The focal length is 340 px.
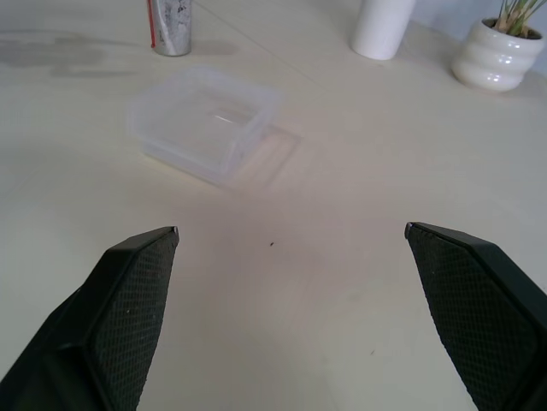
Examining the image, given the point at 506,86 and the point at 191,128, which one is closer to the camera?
the point at 191,128

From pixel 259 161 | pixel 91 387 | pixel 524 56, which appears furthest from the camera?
pixel 524 56

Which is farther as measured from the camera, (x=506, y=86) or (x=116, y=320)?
(x=506, y=86)

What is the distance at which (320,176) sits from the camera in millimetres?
320

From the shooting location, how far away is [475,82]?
509 millimetres

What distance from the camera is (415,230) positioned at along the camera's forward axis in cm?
9.9

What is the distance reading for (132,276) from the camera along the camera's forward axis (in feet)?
0.232

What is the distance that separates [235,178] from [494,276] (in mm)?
248

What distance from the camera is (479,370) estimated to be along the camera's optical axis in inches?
2.70

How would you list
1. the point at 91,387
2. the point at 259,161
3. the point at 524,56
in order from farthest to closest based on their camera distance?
the point at 524,56, the point at 259,161, the point at 91,387

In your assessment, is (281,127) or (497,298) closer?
(497,298)

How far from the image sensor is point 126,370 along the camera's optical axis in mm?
66

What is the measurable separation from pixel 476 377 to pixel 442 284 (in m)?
0.021

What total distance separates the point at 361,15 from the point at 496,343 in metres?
0.575

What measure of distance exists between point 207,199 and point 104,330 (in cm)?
22.2

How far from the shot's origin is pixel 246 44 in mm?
510

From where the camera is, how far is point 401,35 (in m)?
0.528

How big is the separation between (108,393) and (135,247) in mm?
29

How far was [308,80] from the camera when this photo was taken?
455mm

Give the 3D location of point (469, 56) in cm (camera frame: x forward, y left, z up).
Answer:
(50.6, -30.0, 21.7)

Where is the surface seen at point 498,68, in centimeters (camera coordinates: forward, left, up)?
(48.9, -33.2, 19.2)

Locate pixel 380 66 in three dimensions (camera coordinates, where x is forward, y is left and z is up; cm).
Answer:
(52.5, -17.2, 21.0)
